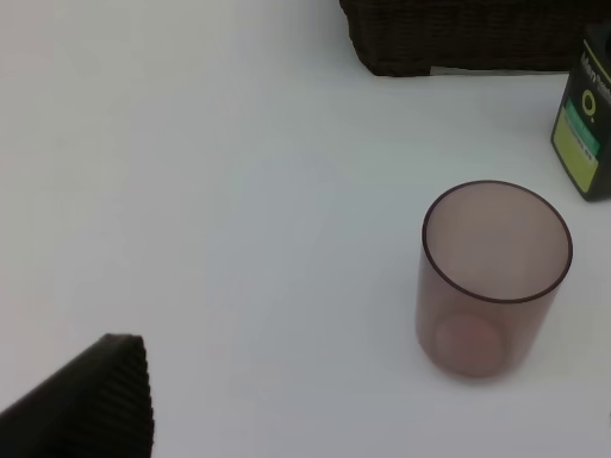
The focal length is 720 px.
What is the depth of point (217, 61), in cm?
54.3
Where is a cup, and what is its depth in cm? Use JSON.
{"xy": [497, 244], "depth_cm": 37.9}
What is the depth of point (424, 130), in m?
0.501
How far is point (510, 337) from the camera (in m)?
0.335
